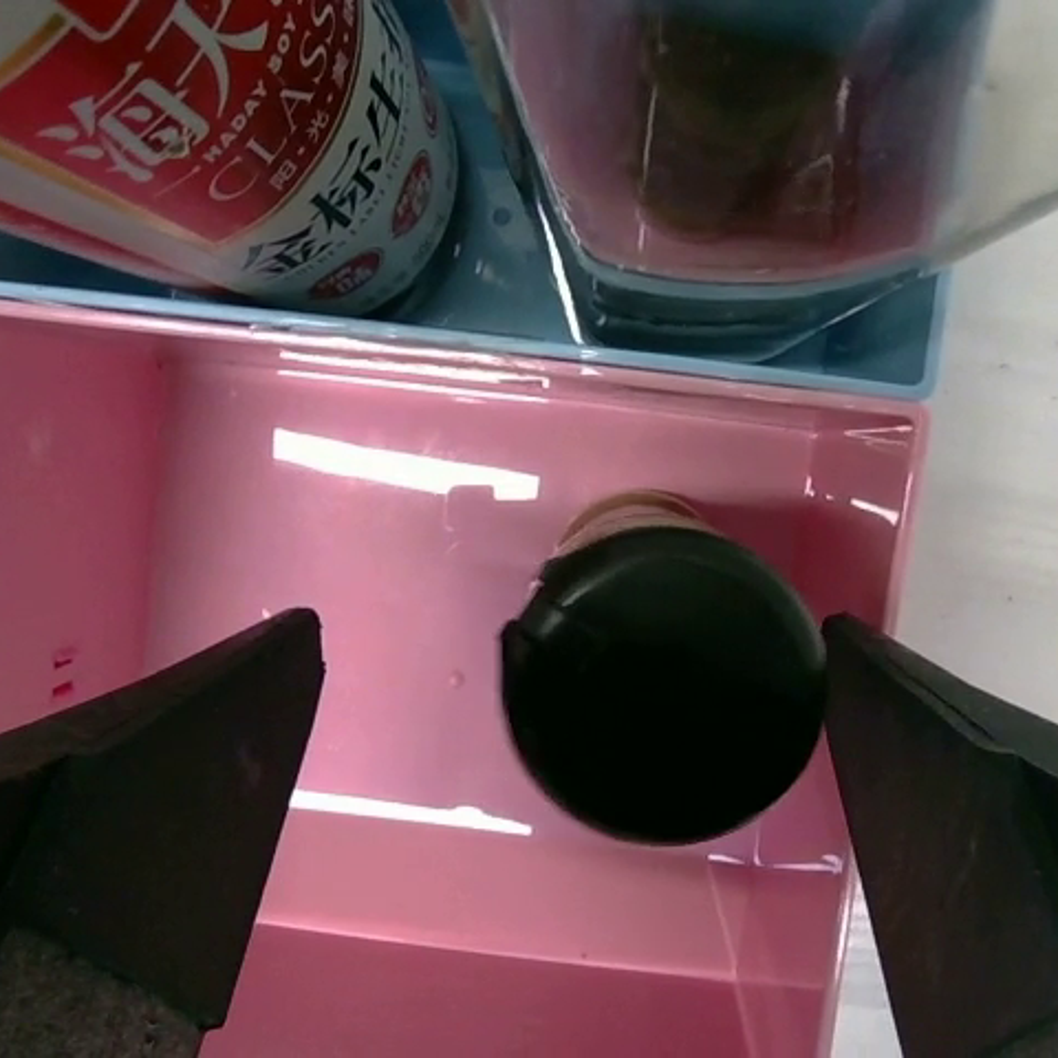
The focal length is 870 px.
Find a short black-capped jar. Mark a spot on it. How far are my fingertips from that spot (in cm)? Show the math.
Where the fingertips would meet: pixel (565, 633), depth ≈ 14.9 cm
Short black-capped jar: pixel (666, 686), depth ≈ 10.7 cm
Forward = object depth − fingertip depth = 10.7 − 14.9 = -4.2 cm
Right of the fingertips ≈ 1.4 cm
Down from the fingertips ≈ 0.1 cm
Total distance = √(forward² + right² + down²) = √((-4.2)² + 1.4² + 0.1²) = 4.4 cm
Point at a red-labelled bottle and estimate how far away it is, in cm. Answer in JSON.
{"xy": [208, 133], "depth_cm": 9.4}
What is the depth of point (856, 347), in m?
0.160
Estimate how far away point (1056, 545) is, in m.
0.213
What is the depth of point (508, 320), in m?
0.207
